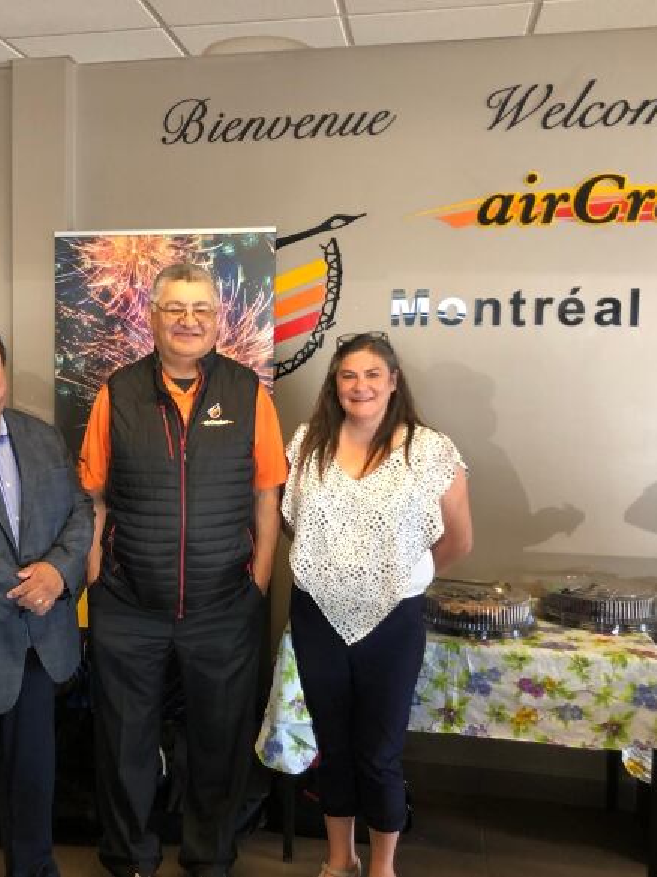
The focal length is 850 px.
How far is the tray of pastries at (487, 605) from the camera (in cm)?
257.0
